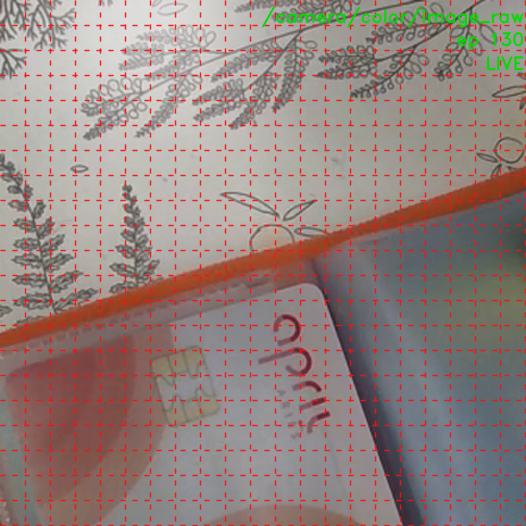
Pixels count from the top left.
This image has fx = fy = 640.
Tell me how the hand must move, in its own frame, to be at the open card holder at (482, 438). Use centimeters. Right 4cm, up 0cm and forward 2cm
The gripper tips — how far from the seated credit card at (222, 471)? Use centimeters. 1cm
